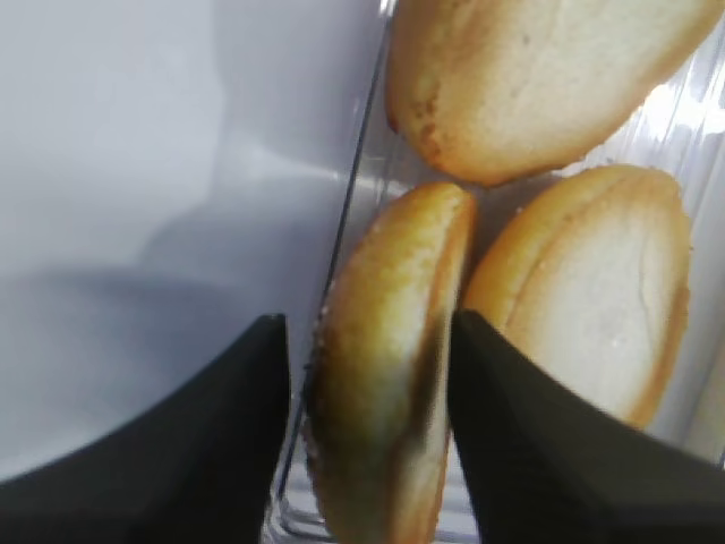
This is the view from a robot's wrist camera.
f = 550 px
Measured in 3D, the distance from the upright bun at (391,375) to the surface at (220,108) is 10.7 centimeters.
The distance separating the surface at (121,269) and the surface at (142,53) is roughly 6.7 centimeters.
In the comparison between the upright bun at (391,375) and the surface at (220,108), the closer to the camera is the upright bun at (391,375).
